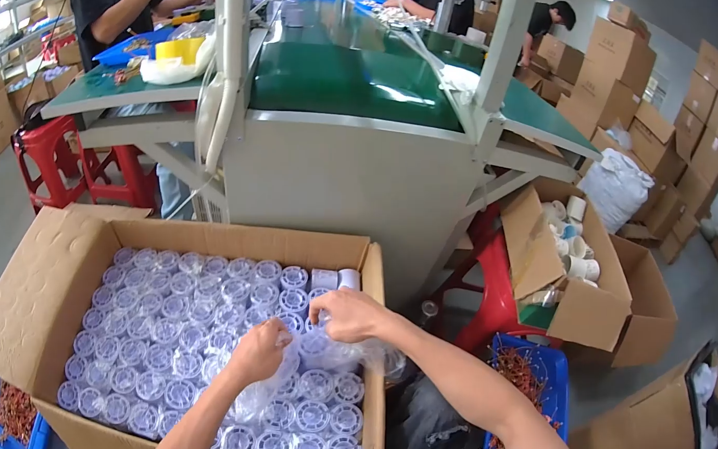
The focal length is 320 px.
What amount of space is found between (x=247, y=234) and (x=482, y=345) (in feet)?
1.891

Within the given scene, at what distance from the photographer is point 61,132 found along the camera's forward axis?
2.792ft

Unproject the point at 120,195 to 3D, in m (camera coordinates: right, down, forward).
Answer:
(-0.935, -0.133, 1.012)

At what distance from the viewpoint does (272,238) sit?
0.622m

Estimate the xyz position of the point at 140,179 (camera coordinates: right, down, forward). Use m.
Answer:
(-0.831, -0.189, 1.017)

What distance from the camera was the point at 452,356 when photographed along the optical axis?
390mm

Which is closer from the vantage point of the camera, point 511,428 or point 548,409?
point 511,428

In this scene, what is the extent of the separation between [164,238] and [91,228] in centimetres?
17.1

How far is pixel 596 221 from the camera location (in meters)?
0.654

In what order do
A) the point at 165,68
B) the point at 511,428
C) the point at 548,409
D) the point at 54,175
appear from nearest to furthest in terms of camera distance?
the point at 511,428 < the point at 165,68 < the point at 548,409 < the point at 54,175

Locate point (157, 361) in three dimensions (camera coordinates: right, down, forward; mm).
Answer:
(-340, 237, 433)

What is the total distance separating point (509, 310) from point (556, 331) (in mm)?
204

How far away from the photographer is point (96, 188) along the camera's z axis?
3.287ft

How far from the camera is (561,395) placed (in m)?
0.582

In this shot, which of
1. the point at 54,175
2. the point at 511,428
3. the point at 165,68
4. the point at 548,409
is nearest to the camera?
the point at 511,428

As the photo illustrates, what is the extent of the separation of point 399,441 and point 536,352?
0.445 metres

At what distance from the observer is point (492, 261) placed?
73.4cm

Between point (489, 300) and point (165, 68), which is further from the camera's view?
point (489, 300)

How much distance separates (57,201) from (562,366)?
180.7 cm

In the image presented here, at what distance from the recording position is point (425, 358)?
0.402m

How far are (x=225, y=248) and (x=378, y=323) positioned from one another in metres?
0.376

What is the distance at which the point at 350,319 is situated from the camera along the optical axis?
424mm
